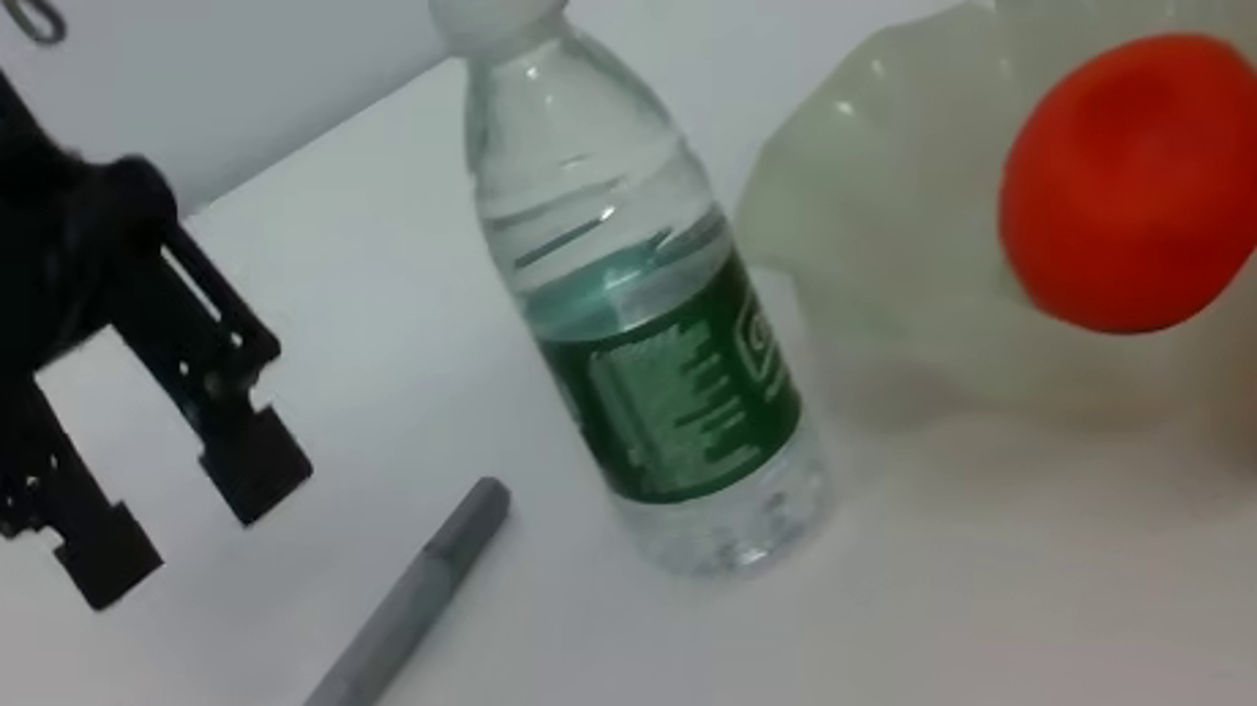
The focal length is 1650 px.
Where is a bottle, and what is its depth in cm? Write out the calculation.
Position in the image: (609, 235)
Edges: (519, 304), (717, 207)
Size in pixels = √((717 - 519)² + (304 - 207)²) = 220 px
Actual size ≈ 5.7 cm
Distance = focal length · actual size / size in pixels = 1650 · 5.7 / 220 = 42.8 cm
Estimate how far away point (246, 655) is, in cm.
50.9
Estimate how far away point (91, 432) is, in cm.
70.2
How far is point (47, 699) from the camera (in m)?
0.535
